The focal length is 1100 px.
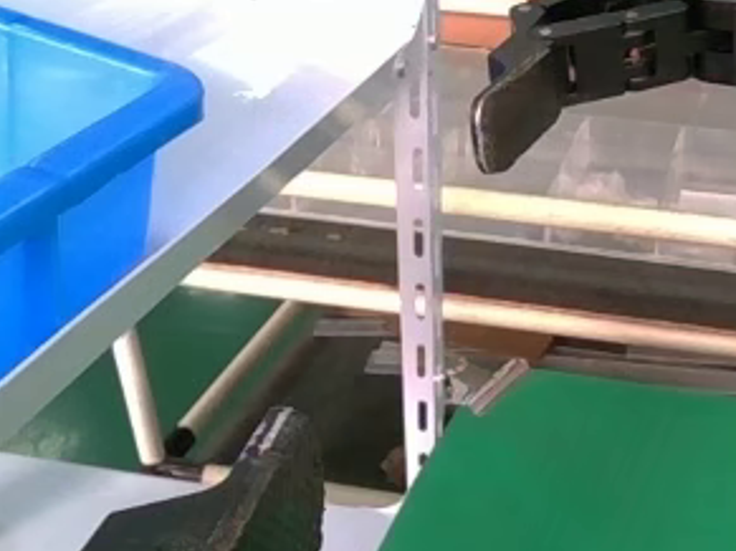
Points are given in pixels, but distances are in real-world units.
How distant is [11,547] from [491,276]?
47.2 centimetres

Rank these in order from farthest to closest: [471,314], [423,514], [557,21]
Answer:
[471,314] → [423,514] → [557,21]

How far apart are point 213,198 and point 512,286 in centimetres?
61.4

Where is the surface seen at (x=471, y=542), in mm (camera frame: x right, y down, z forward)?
(65, 168, 687)

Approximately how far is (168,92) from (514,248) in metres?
0.738

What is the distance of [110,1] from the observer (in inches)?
25.58

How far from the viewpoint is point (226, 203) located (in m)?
0.479

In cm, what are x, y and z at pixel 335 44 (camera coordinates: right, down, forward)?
(-1.3, -12.0, 60.8)

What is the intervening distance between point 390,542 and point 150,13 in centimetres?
33.3

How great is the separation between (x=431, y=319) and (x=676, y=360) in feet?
1.266

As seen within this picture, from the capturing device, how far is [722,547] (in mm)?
662

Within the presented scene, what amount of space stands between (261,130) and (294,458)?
1.311 feet

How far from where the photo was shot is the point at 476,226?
3.731 feet

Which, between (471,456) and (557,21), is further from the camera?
(471,456)

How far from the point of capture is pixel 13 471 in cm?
97.6

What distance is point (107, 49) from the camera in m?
0.421

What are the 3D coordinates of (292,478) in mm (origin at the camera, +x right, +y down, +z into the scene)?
(-9, 27, 147)

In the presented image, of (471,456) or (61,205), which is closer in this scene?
(61,205)

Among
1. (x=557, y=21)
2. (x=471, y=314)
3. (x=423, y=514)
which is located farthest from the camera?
(x=471, y=314)

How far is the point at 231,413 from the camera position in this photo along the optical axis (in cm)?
152.5

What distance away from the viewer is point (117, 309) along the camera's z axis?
1.400 feet

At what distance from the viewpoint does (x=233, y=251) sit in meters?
1.154

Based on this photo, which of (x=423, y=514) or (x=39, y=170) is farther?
(x=423, y=514)
